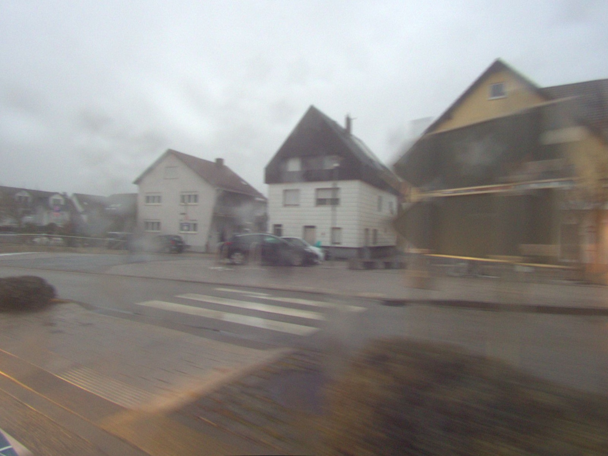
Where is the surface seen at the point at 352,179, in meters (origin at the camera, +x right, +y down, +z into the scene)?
(3.84, -3.82, 30.82)

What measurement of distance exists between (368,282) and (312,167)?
2259 cm

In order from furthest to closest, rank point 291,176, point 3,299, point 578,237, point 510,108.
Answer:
point 291,176, point 3,299, point 510,108, point 578,237

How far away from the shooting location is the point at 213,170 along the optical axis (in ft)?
136

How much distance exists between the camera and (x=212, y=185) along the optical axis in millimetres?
35477

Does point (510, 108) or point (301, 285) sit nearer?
point (510, 108)

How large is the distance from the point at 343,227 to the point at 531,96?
1134 inches

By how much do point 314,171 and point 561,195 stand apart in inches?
1190

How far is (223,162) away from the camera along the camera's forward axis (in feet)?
145

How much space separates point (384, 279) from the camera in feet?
38.4

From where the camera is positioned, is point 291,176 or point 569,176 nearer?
point 569,176

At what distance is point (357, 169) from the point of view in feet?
99.9

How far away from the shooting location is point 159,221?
38.4m

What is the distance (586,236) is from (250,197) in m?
43.0

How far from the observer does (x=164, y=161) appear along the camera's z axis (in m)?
38.3

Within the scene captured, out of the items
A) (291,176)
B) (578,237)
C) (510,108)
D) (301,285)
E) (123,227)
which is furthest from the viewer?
(123,227)

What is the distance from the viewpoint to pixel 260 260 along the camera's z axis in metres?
14.3

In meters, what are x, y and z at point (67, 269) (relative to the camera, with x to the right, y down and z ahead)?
(-8.72, 1.48, 13.30)

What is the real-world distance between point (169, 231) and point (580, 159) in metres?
38.8

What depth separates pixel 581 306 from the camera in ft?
25.6

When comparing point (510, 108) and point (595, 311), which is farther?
point (595, 311)

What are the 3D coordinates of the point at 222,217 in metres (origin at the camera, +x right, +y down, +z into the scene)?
(-8.52, -1.04, 38.77)

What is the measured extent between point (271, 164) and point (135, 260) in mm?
19487
